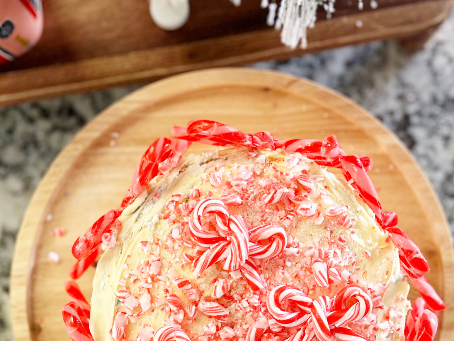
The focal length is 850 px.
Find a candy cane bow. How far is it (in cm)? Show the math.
Location: (316, 320)
Opposite edges: (271, 326), (370, 311)
Size in the image = sqrt((370 - 271)^2 + (326 - 311)^2) = 100 px
Real size: about 5.6 cm
Distance from the camera = focal length * real size / size in the image = 850 * 5.6 / 100 = 47.6 cm
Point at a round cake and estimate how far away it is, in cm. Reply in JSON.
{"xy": [252, 306], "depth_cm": 48.6}
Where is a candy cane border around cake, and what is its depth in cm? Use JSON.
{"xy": [388, 222], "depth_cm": 50.7}
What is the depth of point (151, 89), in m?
0.601
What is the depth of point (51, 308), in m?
0.595
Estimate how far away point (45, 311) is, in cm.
59.6
